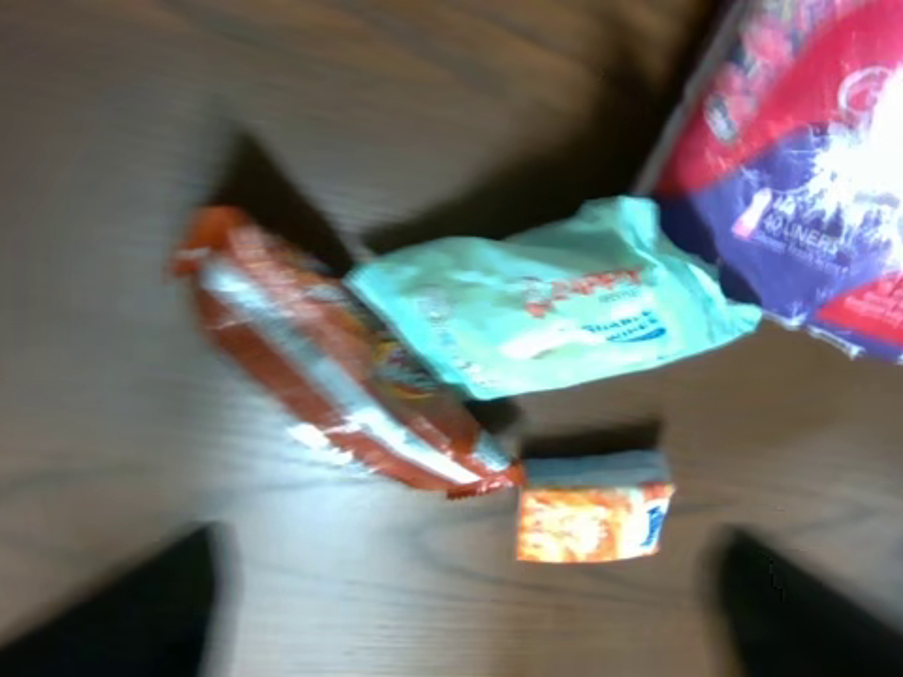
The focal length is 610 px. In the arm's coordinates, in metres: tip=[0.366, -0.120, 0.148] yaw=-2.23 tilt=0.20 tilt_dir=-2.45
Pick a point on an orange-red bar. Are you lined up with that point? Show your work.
Orange-red bar: pixel (330, 358)
Going straight down, the gripper lands at: (380, 228)
Offset right in the image ~ -0.022 m
Offset up in the image ~ -0.040 m
Image right, in the arm's axes = (cos(yaw), sin(yaw)) = (cos(-2.23), sin(-2.23)) = (-0.612, -0.790)
Image up, in the arm's axes = (-sin(yaw), cos(yaw)) = (0.790, -0.612)
Move = offset right * image right + offset up * image up = -0.022 * (-0.612, -0.790) + (-0.040) * (0.790, -0.612) = (-0.018, 0.042) m
New position = tip + move = (0.366, -0.120) + (-0.018, 0.042) = (0.348, -0.078) m
Length of the move = sqrt((-0.018)**2 + 0.042**2) = 0.046 m
Lined up (within 0.02 m)? 0.046 >= 0.02, so no
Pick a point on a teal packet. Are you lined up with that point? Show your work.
Teal packet: pixel (555, 309)
Going straight down, the gripper lands at: (380, 228)
Offset right in the image ~ 0.054 m
Offset up in the image ~ -0.014 m
Image right, in the arm's axes = (cos(yaw), sin(yaw)) = (cos(-2.23), sin(-2.23)) = (-0.612, -0.790)
Image up, in the arm's axes = (-sin(yaw), cos(yaw)) = (0.790, -0.612)
Move = offset right * image right + offset up * image up = 0.054 * (-0.612, -0.790) + (-0.014) * (0.790, -0.612) = (-0.044, -0.034) m
New position = tip + move = (0.366, -0.120) + (-0.044, -0.034) = (0.322, -0.154) m
Length of the move = sqrt((-0.044)**2 + (-0.034)**2) = 0.056 m
Lined up (within 0.02 m)? 0.056 >= 0.02, so no
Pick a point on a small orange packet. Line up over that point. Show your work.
Small orange packet: pixel (591, 523)
Going straight down, the gripper lands at: (380, 228)
Offset right in the image ~ 0.090 m
Offset up in the image ~ -0.141 m
Image right, in the arm's axes = (cos(yaw), sin(yaw)) = (cos(-2.23), sin(-2.23)) = (-0.612, -0.790)
Image up, in the arm's axes = (-sin(yaw), cos(yaw)) = (0.790, -0.612)
Move = offset right * image right + offset up * image up = 0.090 * (-0.612, -0.790) + (-0.141) * (0.790, -0.612) = (-0.166, 0.015) m
New position = tip + move = (0.366, -0.120) + (-0.166, 0.015) = (0.200, -0.105) m
Length of the move = sqrt((-0.166)**2 + 0.015**2) = 0.167 m
Lined up before moving (within 0.02 m)? 0.167 >= 0.02, so no
